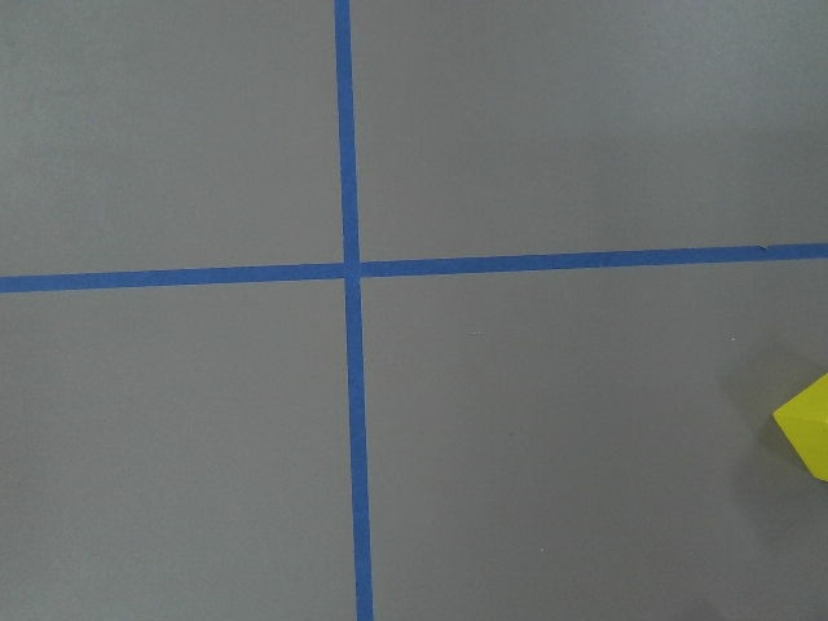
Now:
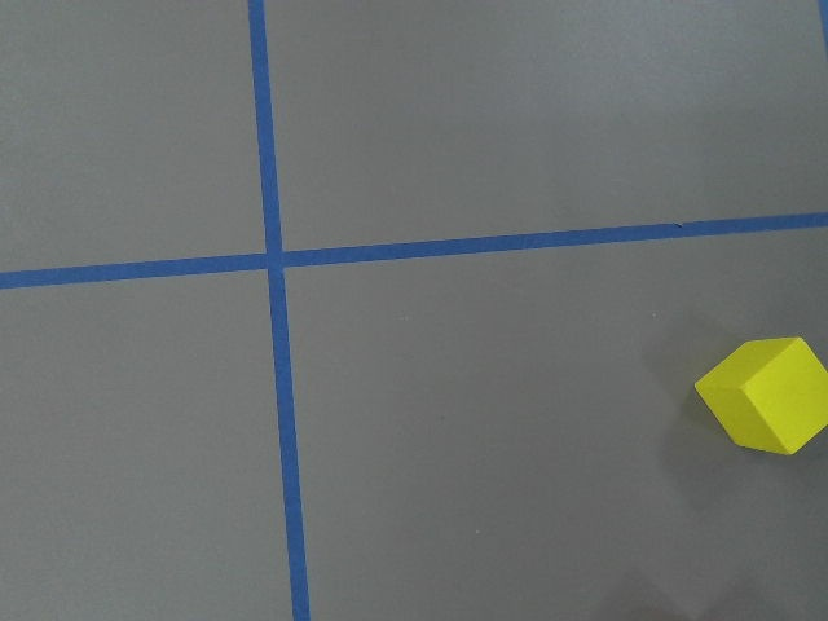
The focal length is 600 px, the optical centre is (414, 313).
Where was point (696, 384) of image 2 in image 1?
[775, 413]
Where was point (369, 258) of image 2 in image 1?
[444, 271]
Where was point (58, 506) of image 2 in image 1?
[139, 499]
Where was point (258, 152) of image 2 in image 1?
[339, 163]
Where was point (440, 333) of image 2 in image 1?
[512, 348]
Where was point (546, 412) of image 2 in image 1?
[617, 433]
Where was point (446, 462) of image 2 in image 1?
[514, 478]
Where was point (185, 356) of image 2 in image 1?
[263, 361]
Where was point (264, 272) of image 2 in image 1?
[341, 281]
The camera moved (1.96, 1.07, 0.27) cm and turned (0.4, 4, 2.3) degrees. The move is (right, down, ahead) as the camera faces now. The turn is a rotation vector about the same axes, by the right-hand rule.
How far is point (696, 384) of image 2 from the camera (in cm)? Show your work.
In image 1: (775, 413)
Lens distortion: small
With the camera's turn undone = (775, 413) rotated by (-0.4, -4, -2.3) degrees = (724, 400)
Parallax in x = 724 - 696 = 28 px
Pixels from centre = 724 - 414 = 310 px
Depth = (focal length * move right - pixels from centre * move ahead) / parallax = (600 * 1.96 - 310 * 0.27) / 28 = (1176 - 83.7) / 28 = 1092.3 / 28 = 39.0 cm
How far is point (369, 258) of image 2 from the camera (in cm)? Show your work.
In image 1: (444, 271)
Lens distortion: small
With the camera's turn undone = (444, 271) rotated by (-0.4, -4, -2.3) degrees = (400, 275)
Parallax in x = 400 - 369 = 31 px
Pixels from centre = 400 - 414 = -14 px
Depth = (focal length * move right - pixels from centre * move ahead) / parallax = (600 * 1.96 - (-14) * 0.27) / 31 = (1176 - (-3.78)) / 31 = 1179.78 / 31 = 38.1 cm
